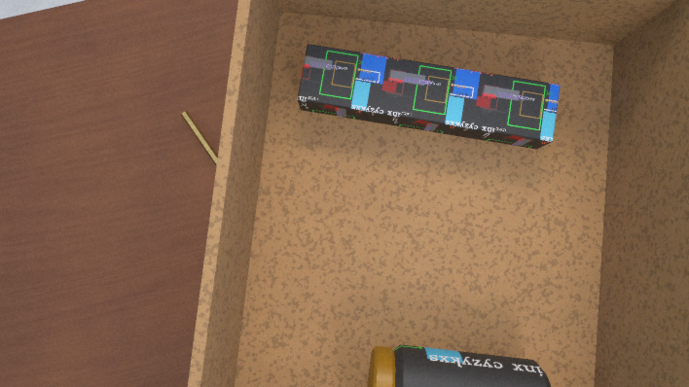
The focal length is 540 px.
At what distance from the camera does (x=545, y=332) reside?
43.7 cm

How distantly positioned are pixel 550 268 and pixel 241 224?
0.821 feet

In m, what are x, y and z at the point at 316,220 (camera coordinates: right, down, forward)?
(-0.023, 0.022, 0.444)

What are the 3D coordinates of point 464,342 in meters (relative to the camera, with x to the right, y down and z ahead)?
(0.096, 0.120, 0.436)

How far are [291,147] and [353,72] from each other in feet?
0.271

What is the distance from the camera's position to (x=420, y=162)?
44.8 cm

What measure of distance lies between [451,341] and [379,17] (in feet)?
0.897

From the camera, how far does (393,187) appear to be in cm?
44.6

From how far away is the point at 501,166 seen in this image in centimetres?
44.7

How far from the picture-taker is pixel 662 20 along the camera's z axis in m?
0.384

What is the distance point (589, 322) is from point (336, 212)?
0.222m

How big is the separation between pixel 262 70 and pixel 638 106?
285mm

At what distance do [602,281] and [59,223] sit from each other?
1.468 ft

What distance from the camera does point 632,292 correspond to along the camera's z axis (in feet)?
1.281

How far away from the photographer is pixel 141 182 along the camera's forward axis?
450 mm

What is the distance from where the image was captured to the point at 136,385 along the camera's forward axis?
0.437m

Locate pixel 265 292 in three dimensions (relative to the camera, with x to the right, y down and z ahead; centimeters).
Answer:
(-6.5, 8.0, 44.0)

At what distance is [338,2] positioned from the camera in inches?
16.82
